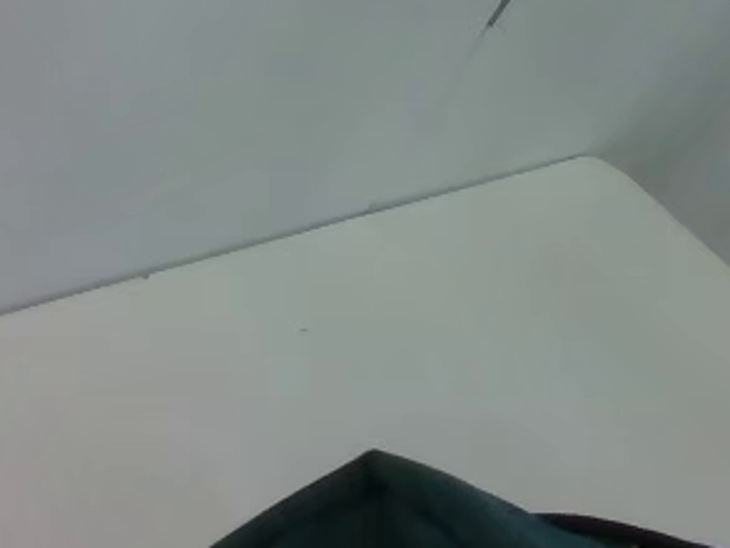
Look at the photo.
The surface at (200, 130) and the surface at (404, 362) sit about 14cm from each other.
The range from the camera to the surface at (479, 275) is 68cm.
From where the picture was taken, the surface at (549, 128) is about 77cm away.
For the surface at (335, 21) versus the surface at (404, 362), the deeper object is the surface at (404, 362).
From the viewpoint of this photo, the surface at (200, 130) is 51cm away.
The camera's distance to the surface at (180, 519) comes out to 48cm.
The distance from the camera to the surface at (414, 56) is 58cm.
